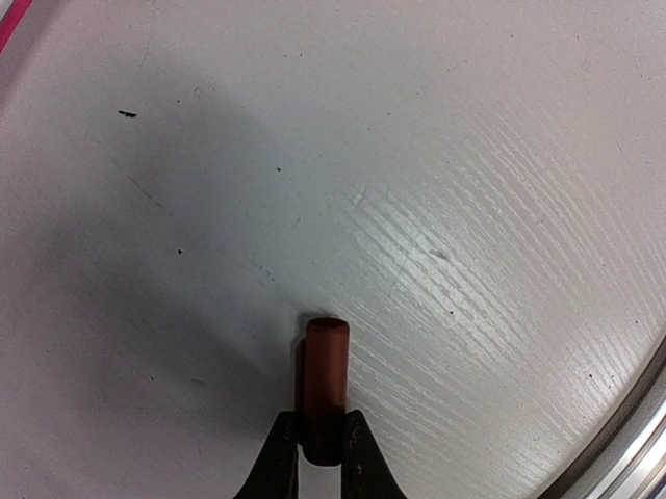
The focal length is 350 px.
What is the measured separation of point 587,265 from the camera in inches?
3.72

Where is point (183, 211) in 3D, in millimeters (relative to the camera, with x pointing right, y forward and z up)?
(-37, 89, 8)

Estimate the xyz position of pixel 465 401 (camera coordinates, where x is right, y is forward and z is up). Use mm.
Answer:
(44, 96, -49)

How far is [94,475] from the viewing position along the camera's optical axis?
0.095 metres

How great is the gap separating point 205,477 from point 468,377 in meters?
0.091

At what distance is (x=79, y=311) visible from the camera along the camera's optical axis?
0.090 m

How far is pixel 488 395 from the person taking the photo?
96 millimetres

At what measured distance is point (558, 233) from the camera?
9.3cm

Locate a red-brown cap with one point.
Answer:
(325, 374)

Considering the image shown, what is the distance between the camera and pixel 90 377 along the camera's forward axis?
0.092 m

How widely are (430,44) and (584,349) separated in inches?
4.43

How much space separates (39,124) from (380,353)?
0.129m

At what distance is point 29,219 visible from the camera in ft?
0.287

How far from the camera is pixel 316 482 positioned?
2.49 inches

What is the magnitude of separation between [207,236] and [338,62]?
0.059m
